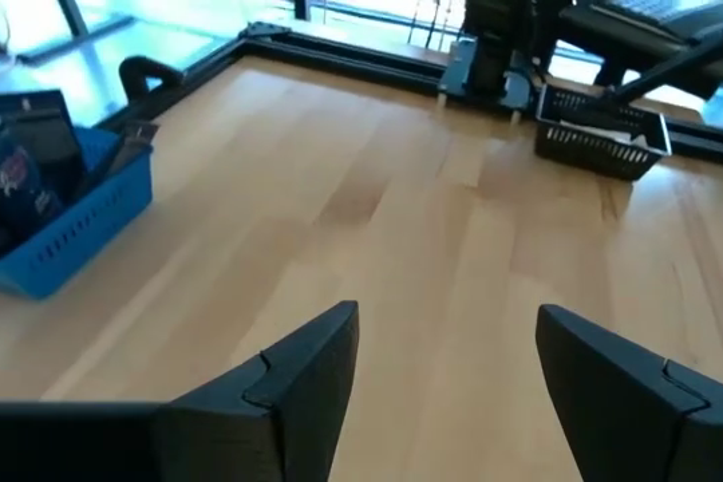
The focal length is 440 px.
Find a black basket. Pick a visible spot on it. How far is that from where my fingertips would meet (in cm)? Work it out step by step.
Where the fingertips would meet: at (447, 321), depth ≈ 11.0 cm
Black basket: at (568, 145), depth ≈ 51.7 cm
Ahead = object depth − fingertip depth = 51.7 − 11.0 = 40.7 cm
Right of the fingertips ≈ 18.3 cm
Down from the fingertips ≈ -13.9 cm
Total distance = √(ahead² + right² + down²) = √(40.7² + 18.3² + (-13.9)²) = 46.7 cm
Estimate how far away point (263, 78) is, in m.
0.604
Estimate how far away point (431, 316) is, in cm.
35.0
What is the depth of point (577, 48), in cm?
82.9
